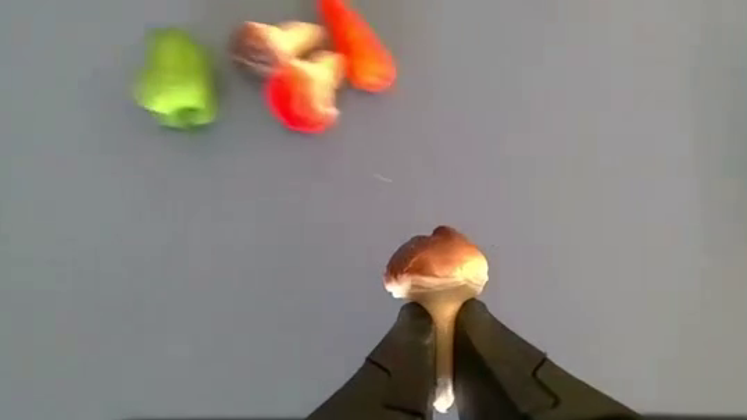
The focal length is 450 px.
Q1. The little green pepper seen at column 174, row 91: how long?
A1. 37 mm

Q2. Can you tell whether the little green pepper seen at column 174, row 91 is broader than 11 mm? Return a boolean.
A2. True

